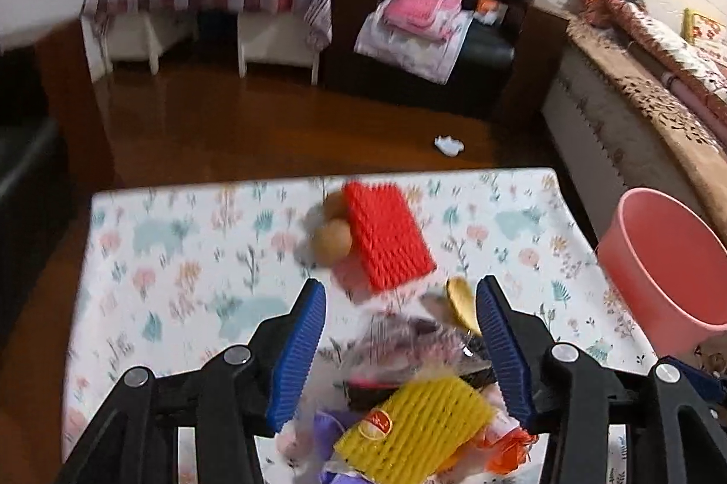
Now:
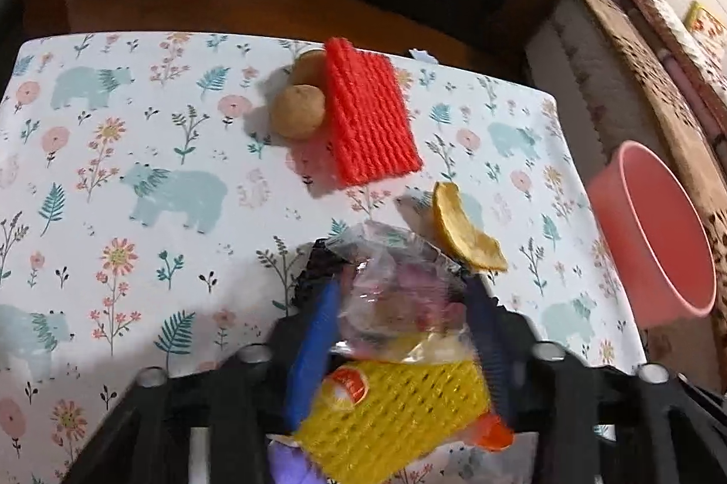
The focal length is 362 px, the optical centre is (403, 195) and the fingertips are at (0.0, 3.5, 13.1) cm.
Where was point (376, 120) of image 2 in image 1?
[392, 238]
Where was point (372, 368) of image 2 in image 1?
[394, 403]
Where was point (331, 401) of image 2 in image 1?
[367, 435]
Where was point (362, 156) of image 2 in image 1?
[386, 268]
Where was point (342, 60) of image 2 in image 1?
[358, 197]
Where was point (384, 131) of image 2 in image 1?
[400, 246]
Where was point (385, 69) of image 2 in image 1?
[394, 194]
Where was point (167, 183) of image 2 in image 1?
[243, 308]
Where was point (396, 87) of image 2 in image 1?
[406, 207]
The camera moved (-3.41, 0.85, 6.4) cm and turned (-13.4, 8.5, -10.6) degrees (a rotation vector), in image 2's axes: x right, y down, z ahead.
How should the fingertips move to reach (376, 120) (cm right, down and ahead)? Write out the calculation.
Same point in image 1: (392, 238)
Lens distortion: small
Without the rotation = (392, 238) rotated by (13.4, -8.5, 10.6) degrees = (338, 145)
Disparity in x = 338 - 376 = -38 px
Pixels from centre = 338 - 403 = -65 px
Depth = (focal length * move right - pixels from centre * move ahead) / disparity = (362 * (-3.41) - (-65) * 6.4) / (-38) = (-1234.42 - (-416)) / (-38) = -818.42 / (-38) = 21.5 cm
Right of the camera = (x - centre x) * depth / focal length = (376 - 403) * 21.5 / 362 = -1.6 cm
Down from the camera = (y - centre y) * depth / focal length = (120 - 195) * 21.5 / 362 = -4.5 cm
Offset = (right, down, depth) - fingertips = (-1.6, -4.5, 21.5) - (0.0, 3.5, 13.1) = (-1.6, -8.0, 8.4) cm
Is that point where the fingertips would close? no
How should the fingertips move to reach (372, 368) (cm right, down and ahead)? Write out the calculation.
Same point in image 1: (394, 403)
Lens distortion: too large to triangulate
Estimated depth: about 12.4 cm
Right of the camera: about -1.1 cm
Down from the camera: about 6.5 cm
Offset = (right, down, depth) - fingertips = (-1.1, 6.5, 12.4) - (0.0, 3.5, 13.1) = (-1.1, 3.0, -0.7) cm
Is that point where the fingertips would close? no
